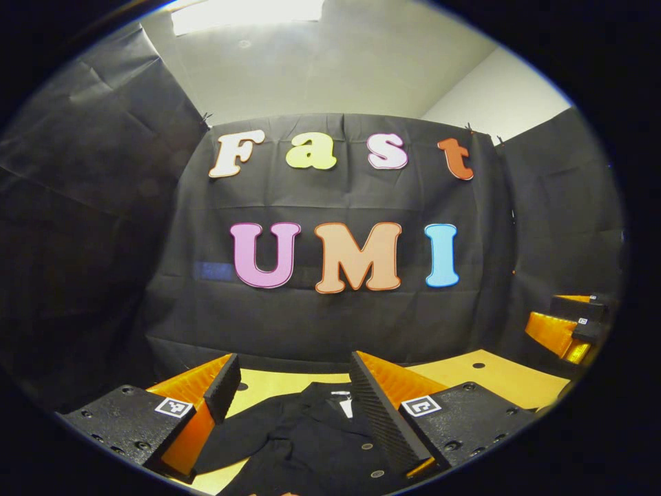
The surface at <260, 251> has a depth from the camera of 81.4 cm.
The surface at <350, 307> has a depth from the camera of 77.9 cm.
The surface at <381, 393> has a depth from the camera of 8.4 cm.
